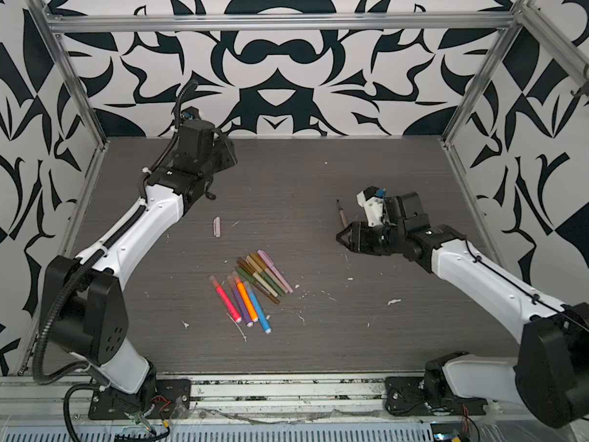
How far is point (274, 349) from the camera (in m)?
0.820
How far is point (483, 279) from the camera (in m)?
0.522
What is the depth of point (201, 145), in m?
0.657
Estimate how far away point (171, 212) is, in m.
0.580
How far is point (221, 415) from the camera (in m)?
0.736
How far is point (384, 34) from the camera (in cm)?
99.9
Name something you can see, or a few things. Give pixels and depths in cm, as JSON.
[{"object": "tan pen ochre cap", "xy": [252, 254], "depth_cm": 95.5}, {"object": "white cable duct", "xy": [266, 434], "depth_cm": 71.3}, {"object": "cream pen brown cap", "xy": [240, 261], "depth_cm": 94.3}, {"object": "brown pen green cap", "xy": [248, 278], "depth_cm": 91.5}]
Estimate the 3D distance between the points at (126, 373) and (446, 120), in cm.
116.6
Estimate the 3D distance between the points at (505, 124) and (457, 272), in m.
0.637
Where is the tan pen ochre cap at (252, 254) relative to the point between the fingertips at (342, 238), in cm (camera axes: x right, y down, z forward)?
-21.7, 5.6, 8.5
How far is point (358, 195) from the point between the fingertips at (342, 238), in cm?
11.1
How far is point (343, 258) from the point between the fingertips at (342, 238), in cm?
11.3
